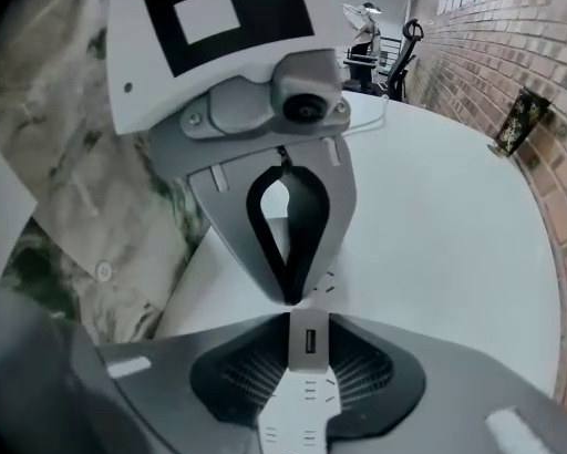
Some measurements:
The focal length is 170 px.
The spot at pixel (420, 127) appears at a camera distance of 26.1 cm.
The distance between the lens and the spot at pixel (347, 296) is 13.9 cm.
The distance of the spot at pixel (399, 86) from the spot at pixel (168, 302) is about 177.3 cm.
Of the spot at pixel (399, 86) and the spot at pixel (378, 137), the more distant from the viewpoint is the spot at pixel (399, 86).
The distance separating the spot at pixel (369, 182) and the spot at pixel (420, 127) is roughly 24.4 cm.
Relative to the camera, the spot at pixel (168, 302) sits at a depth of 16.9 cm.
